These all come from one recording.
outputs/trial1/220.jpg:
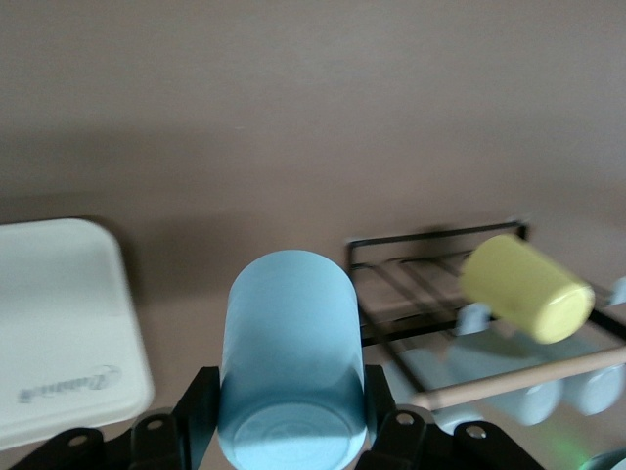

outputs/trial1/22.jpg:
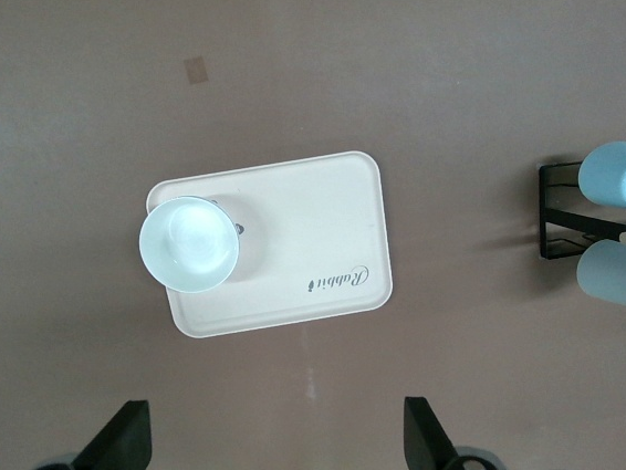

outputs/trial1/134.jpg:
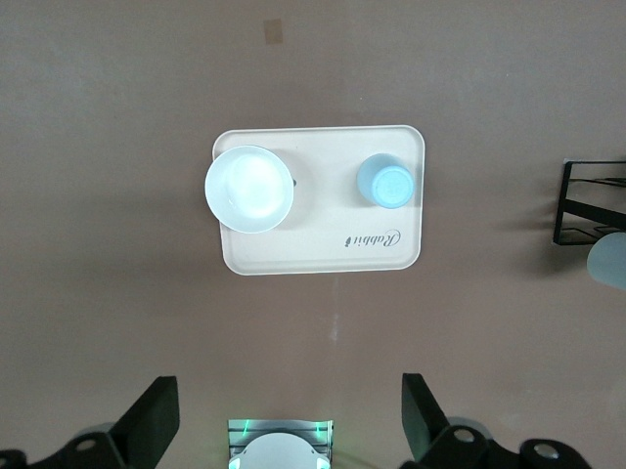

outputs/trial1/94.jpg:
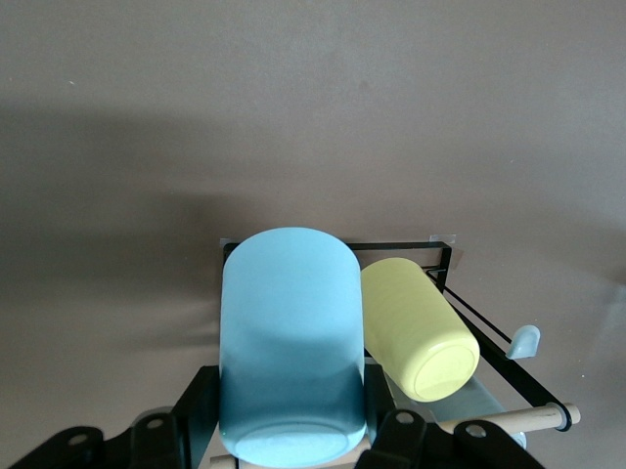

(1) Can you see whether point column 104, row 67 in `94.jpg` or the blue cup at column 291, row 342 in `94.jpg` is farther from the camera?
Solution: Point column 104, row 67 in `94.jpg`, by depth.
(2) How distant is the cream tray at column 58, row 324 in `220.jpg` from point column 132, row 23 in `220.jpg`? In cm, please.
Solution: I get 27.3 cm.
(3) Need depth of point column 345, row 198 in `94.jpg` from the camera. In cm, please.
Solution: 35.7 cm.
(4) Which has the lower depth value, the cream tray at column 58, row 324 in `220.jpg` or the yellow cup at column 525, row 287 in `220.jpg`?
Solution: I'd say the yellow cup.
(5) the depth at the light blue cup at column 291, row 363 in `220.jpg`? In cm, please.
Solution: 14.3 cm, roughly.
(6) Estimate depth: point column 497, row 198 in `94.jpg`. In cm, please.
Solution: Its depth is about 40.3 cm.
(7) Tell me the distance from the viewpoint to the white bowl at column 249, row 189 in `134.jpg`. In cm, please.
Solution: 54.7 cm or so.
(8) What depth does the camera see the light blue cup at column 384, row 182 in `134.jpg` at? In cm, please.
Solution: About 47.7 cm from the camera.
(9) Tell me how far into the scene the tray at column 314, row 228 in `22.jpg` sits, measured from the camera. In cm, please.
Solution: It's about 58.0 cm away.
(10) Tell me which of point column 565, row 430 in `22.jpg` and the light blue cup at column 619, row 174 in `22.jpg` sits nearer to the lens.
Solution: Looks like the light blue cup at column 619, row 174 in `22.jpg`.
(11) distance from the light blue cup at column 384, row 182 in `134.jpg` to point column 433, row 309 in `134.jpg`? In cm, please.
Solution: Around 27.0 cm, point to point.
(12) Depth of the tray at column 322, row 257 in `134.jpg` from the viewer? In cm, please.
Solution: The depth is 60.0 cm.
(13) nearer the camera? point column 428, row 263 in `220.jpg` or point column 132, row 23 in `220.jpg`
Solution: The nearer one is point column 132, row 23 in `220.jpg`.
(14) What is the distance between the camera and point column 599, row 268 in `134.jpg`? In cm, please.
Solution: About 50.9 cm from the camera.
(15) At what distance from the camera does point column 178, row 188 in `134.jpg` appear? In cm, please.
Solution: It's roughly 56.7 cm from the lens.
